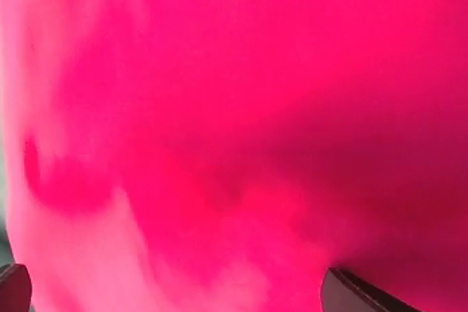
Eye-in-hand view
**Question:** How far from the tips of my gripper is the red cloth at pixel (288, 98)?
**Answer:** Approx. 0.060 meters.

